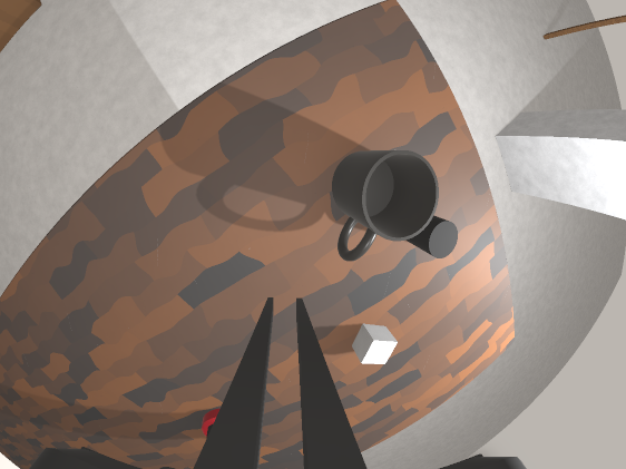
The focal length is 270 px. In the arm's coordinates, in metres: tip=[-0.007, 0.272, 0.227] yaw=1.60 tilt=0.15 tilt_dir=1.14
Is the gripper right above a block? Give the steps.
Block: pixel (373, 344)
Going straight down, the gripper lands at: (266, 227)
Gap right in the image: about 0.122 m
Gap up in the image: about -0.140 m
Image right, in the arm's axes = (cos(yaw), sin(yaw)) = (cos(1.60), sin(1.60)) = (-0.029, 1.000)
Image up, in the arm's axes = (-sin(yaw), cos(yaw)) = (-1.000, -0.029)
Move = gap right * image right + gap up * image up = 0.122 * (-0.029, 1.000) + (-0.140) * (-1.000, -0.029) = (0.136, 0.126) m
New position = tip + move = (-0.007, 0.272) + (0.136, 0.126) = (0.129, 0.398) m
Length of the move = sqrt(0.136^2 + 0.126^2) = 0.185 m
Lined up (within 0.02 m)? 0.185 >= 0.02, so no
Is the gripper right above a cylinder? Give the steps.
Cylinder: pixel (437, 237)
Going straight down, the gripper lands at: (266, 227)
Gap right in the image: about 0.167 m
Gap up in the image: about -0.002 m
Image right, in the arm's axes = (cos(yaw), sin(yaw)) = (cos(1.60), sin(1.60)) = (-0.029, 1.000)
Image up, in the arm's axes = (-sin(yaw), cos(yaw)) = (-1.000, -0.029)
Move = gap right * image right + gap up * image up = 0.167 * (-0.029, 1.000) + (-0.002) * (-1.000, -0.029) = (-0.003, 0.167) m
New position = tip + move = (-0.007, 0.272) + (-0.003, 0.167) = (-0.010, 0.439) m
Length of the move = sqrt((-0.003)^2 + 0.167^2) = 0.167 m
Lined up (within 0.02 m)? 0.167 >= 0.02, so no
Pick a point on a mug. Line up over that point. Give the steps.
Mug: pixel (388, 196)
Going straight down, the gripper lands at: (266, 227)
Gap right in the image: about 0.133 m
Gap up in the image: about 0.032 m
Image right, in the arm's axes = (cos(yaw), sin(yaw)) = (cos(1.60), sin(1.60)) = (-0.029, 1.000)
Image up, in the arm's axes = (-sin(yaw), cos(yaw)) = (-1.000, -0.029)
Move = gap right * image right + gap up * image up = 0.133 * (-0.029, 1.000) + 0.032 * (-1.000, -0.029) = (-0.036, 0.132) m
New position = tip + move = (-0.007, 0.272) + (-0.036, 0.132) = (-0.043, 0.404) m
Length of the move = sqrt((-0.036)^2 + 0.132^2) = 0.137 m
Lined up before moving (within 0.02 m)? 0.137 >= 0.02, so no
